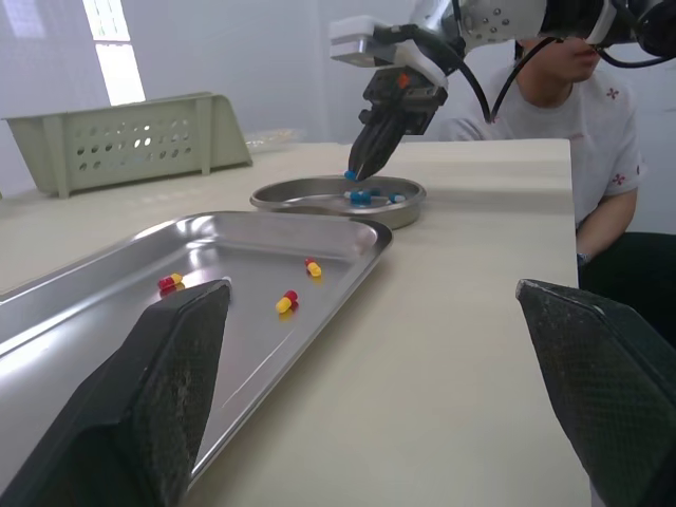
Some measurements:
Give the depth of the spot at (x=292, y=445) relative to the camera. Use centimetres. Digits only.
16.2
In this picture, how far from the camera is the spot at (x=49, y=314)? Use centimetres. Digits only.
27.5
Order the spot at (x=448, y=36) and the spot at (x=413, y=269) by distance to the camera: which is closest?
spot at (x=413, y=269)
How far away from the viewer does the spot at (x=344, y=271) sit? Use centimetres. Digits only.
29.2
